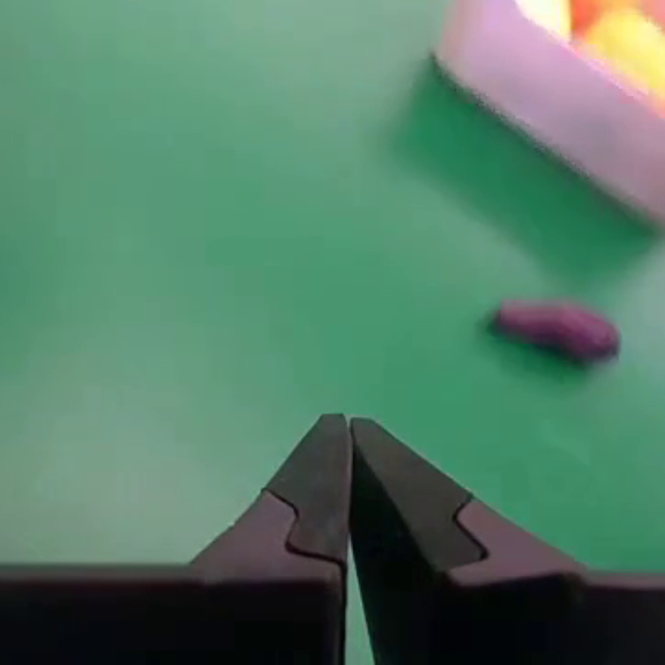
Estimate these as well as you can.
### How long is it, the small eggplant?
Roughly 2.3 in.

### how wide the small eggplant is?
It measures about 0.9 in.

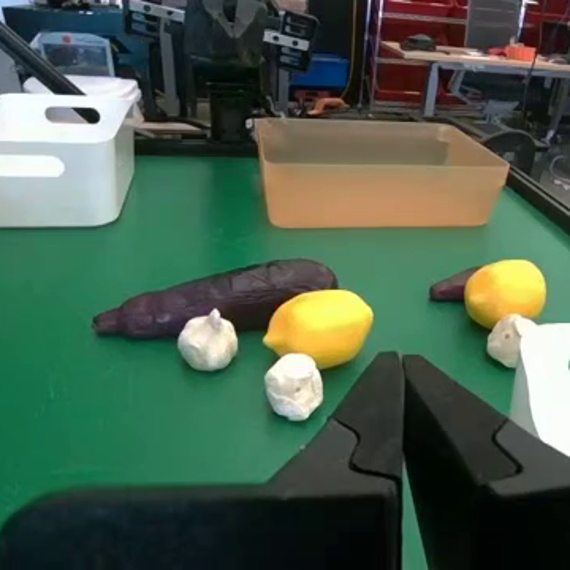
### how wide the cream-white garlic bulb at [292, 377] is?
It measures about 1.3 in.

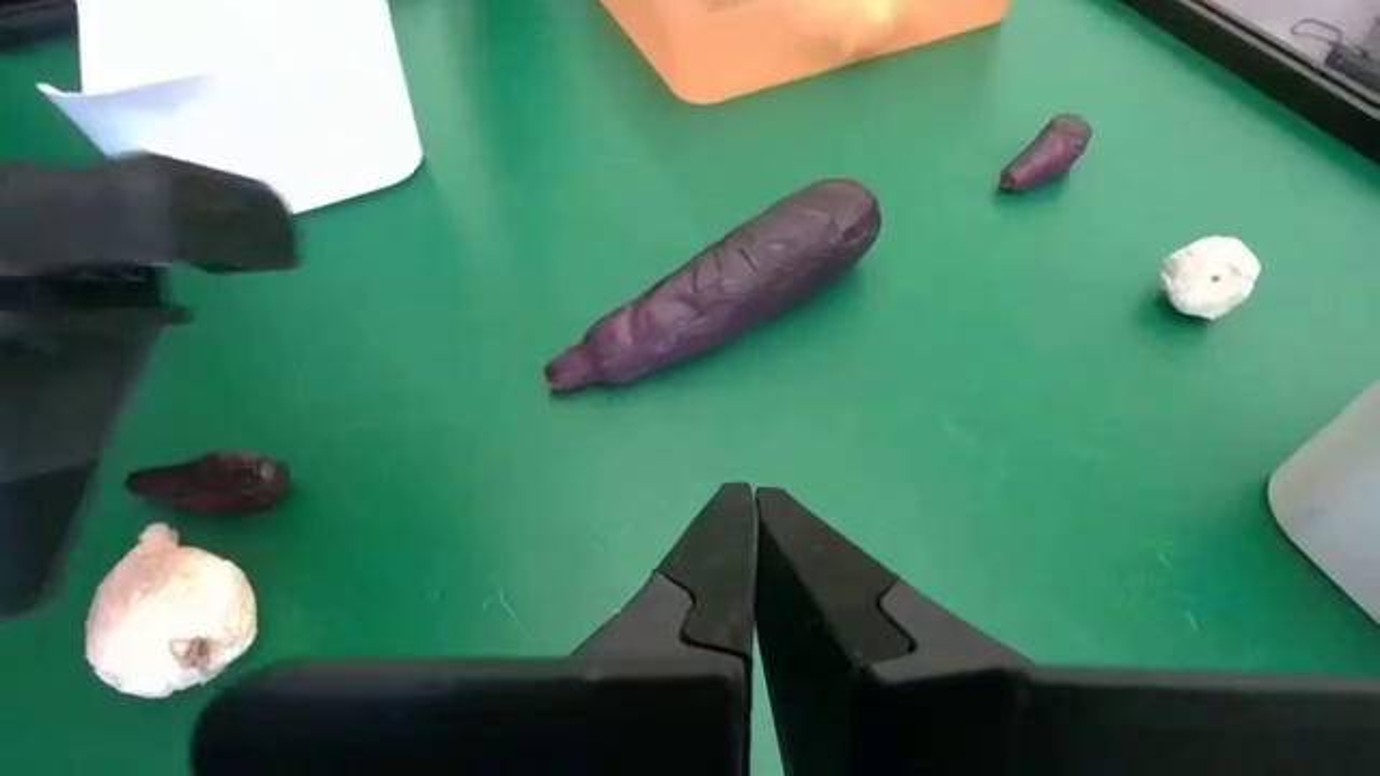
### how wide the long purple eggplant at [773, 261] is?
It measures about 1.4 in.

